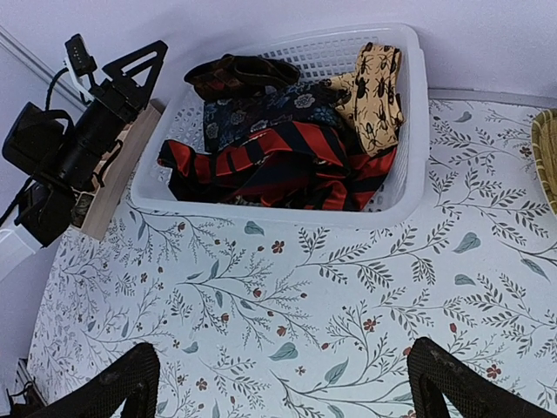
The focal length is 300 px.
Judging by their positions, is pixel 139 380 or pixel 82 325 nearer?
pixel 139 380

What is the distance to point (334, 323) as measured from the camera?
0.29 metres

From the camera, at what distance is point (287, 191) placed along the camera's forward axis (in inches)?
12.04

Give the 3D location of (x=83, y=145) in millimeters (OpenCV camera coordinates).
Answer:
(-229, -72, 291)

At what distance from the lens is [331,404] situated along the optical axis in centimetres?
25.2

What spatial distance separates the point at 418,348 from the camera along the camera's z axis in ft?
0.29

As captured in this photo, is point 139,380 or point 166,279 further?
point 166,279

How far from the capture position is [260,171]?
11.16 inches

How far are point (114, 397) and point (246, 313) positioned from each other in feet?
0.93

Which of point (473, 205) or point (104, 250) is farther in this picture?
point (104, 250)

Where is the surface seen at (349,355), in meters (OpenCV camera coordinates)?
(0.070, 0.149, 0.268)

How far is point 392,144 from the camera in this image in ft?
0.93

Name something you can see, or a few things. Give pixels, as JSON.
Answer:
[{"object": "wooden tray", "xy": [117, 166]}, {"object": "white mesh basket", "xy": [409, 174]}, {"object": "woven dish", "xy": [547, 157]}]

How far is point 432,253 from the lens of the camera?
27.6 cm

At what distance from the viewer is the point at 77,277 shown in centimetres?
51.8

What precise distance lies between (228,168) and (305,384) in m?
0.26

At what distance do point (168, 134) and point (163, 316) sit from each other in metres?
0.26

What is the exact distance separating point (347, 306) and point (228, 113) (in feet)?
0.97
